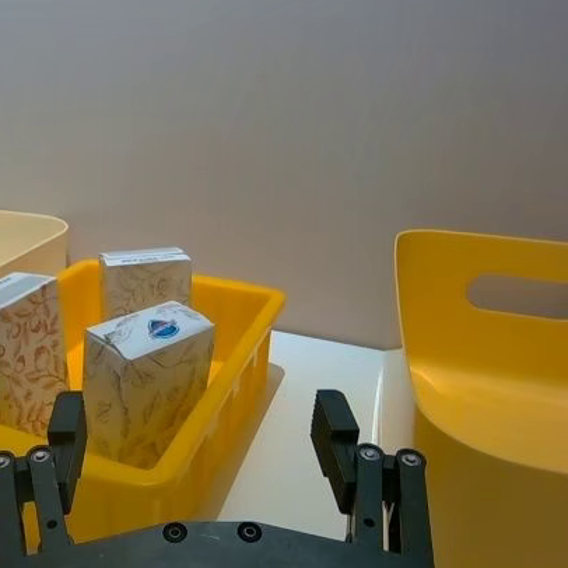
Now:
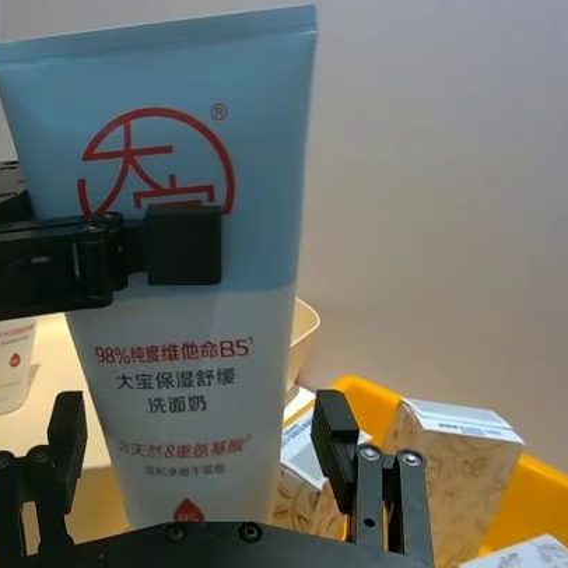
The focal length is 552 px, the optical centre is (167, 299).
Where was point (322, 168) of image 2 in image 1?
[36, 95]
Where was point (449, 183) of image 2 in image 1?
[130, 83]
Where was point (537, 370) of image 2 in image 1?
[234, 218]
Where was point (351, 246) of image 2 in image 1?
[78, 158]
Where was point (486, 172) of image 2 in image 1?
[152, 66]
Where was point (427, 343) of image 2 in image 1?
[156, 222]
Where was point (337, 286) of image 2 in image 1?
[79, 195]
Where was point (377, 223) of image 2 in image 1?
[90, 131]
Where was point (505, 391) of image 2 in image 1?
[219, 243]
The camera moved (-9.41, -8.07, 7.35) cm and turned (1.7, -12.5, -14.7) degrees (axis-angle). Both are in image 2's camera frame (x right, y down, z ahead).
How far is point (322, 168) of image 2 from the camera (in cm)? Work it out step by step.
In image 1: (36, 95)
Lens distortion: small
With the camera's turn undone = (36, 95) rotated by (-1.7, 12.5, 14.7) degrees = (210, 106)
Parallax in x = 210 - 322 = -112 px
Pixels from centre = 210 - 167 = 43 px
Depth = (focal length * move right - pixels from centre * move ahead) / parallax = (552 * (-9.41) - 43 * 7.35) / (-112) = (-5194.32 - 316.05) / (-112) = -5510.37 / (-112) = 49.2 cm
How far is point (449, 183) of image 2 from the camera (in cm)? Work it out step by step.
In image 1: (130, 83)
Lens distortion: small
With the camera's turn undone = (130, 83) rotated by (-1.7, 12.5, 14.7) degrees = (304, 111)
Parallax in x = 304 - 449 = -145 px
Pixels from centre = 304 - 167 = 137 px
Depth = (focal length * move right - pixels from centre * move ahead) / parallax = (552 * (-9.41) - 137 * 7.35) / (-145) = (-5194.32 - 1006.95) / (-145) = -6201.27 / (-145) = 42.8 cm
